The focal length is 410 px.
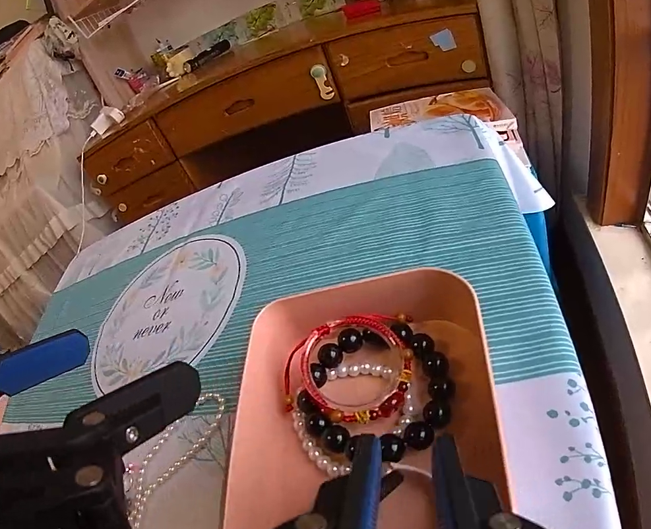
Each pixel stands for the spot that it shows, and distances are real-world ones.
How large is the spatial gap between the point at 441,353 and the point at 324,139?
886 millimetres

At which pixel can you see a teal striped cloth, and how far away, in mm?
(403, 217), 328 mm

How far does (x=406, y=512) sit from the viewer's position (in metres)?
0.163

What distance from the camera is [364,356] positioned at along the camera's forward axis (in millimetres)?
236

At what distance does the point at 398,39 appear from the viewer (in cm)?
77.3

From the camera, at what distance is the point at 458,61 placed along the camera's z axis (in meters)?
0.779

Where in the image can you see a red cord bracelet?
(338,326)

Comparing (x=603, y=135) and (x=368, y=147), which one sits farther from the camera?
(x=603, y=135)

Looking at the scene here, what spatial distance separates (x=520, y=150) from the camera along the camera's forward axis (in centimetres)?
61.0

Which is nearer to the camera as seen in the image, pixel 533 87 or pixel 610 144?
pixel 610 144

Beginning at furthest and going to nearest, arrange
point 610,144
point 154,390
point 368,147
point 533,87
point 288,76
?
point 288,76 > point 533,87 > point 610,144 > point 368,147 > point 154,390

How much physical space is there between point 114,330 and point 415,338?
0.336m

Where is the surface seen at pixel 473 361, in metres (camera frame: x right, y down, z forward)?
(0.078, 0.051, 0.198)

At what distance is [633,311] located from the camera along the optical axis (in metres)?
0.528

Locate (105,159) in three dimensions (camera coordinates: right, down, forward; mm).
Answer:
(-682, -347, 1085)

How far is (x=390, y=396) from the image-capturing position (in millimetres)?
198

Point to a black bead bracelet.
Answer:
(436, 369)

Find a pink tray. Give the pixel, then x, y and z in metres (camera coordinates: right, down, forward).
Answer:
[245,388], at (-0.044, 0.064, 0.205)

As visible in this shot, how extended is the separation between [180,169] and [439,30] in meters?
0.771

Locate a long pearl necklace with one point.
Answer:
(186, 435)

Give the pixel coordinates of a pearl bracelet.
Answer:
[364, 372]

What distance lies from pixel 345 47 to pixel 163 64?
84.6 cm

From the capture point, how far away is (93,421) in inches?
3.65
